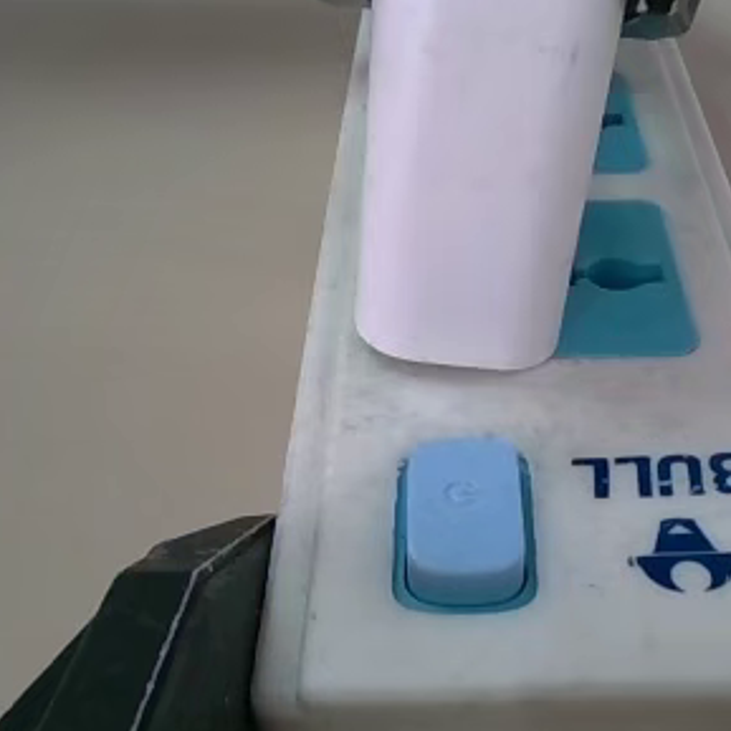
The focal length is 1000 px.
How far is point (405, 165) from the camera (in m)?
0.09
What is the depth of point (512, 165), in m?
0.09
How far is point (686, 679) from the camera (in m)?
0.08
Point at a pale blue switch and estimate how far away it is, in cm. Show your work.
Pixel: (461, 484)
Edges: (403, 522), (524, 522)
Apparent size = 524 − 403 = 121 px
True size ≈ 1.1 cm
Distance from the camera = focal length × true size ÷ apparent size = 1000 × 1.1 ÷ 121 = 9.1 cm
